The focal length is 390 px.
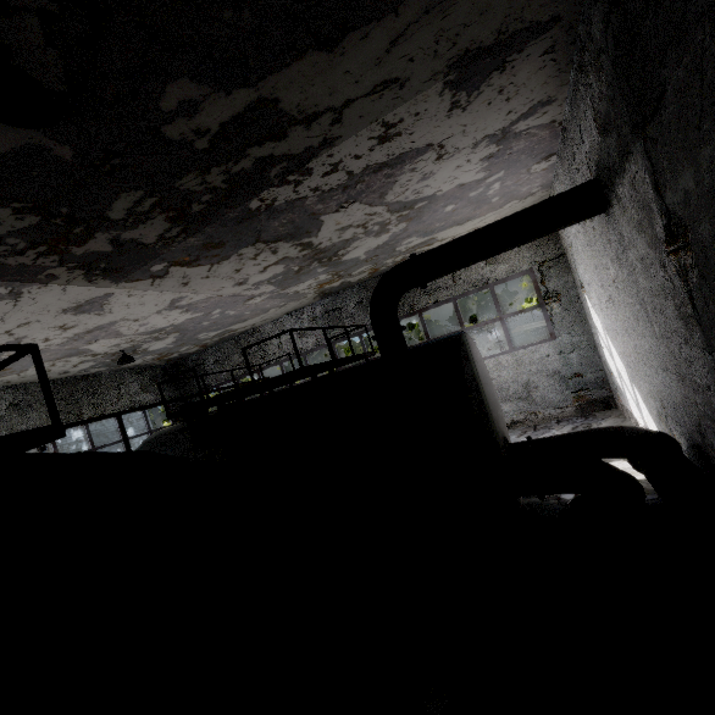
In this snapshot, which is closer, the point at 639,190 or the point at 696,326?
the point at 696,326

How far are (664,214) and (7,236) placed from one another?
8.26 meters

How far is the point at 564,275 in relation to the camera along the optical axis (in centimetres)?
1279

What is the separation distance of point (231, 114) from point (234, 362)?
14894 millimetres

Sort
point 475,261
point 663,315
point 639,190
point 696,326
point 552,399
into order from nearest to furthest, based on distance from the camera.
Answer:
point 696,326 < point 639,190 < point 663,315 < point 475,261 < point 552,399

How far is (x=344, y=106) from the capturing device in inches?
199

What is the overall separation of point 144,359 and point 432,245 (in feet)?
42.1

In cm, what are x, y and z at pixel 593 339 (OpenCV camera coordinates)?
(747, -56, 1265)

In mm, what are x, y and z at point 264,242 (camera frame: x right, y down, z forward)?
(-2039, -2504, 8463)

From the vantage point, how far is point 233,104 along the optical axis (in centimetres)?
439

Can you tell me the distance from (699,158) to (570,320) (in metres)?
10.3

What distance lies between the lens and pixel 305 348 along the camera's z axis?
1680 centimetres

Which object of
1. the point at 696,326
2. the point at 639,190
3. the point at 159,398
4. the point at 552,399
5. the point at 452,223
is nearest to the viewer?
the point at 696,326

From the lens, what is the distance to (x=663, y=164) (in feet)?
13.3

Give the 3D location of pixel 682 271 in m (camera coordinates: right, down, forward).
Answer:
(3.55, -0.94, 4.41)

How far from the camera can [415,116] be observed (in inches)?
228

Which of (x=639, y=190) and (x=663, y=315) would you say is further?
(x=663, y=315)

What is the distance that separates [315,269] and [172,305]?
4170 millimetres

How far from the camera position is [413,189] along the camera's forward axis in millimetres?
8344

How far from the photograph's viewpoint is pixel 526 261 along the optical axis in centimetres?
1317

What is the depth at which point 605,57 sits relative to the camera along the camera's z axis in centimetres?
458

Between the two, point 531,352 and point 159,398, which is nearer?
point 531,352

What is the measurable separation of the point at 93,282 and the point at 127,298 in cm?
144
